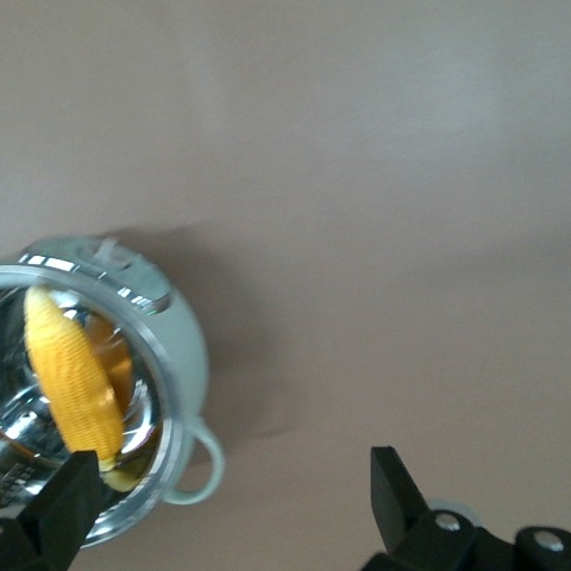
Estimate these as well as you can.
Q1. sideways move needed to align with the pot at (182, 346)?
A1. left: 55 mm

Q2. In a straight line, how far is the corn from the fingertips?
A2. approximately 217 mm

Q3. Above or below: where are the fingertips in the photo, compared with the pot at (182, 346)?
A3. below

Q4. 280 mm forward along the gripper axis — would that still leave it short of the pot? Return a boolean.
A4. false

